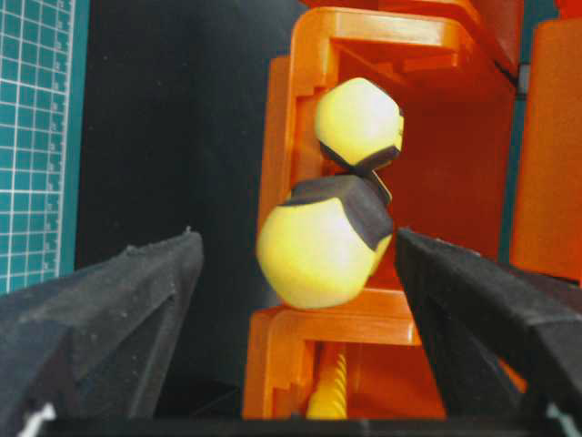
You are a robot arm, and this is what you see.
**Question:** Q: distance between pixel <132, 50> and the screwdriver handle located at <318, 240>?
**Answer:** Looks like 0.239 m.

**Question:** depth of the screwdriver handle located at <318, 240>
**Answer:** Maybe 0.132 m.

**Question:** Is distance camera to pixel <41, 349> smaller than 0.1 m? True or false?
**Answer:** True.

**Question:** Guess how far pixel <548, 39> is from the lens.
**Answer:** About 0.190 m.

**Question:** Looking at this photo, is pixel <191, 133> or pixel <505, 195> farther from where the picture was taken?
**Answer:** Pixel <191, 133>, I'd say.

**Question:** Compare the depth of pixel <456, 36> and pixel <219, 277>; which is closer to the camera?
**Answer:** It's pixel <456, 36>.

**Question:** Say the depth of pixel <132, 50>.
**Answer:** Estimated at 0.327 m.

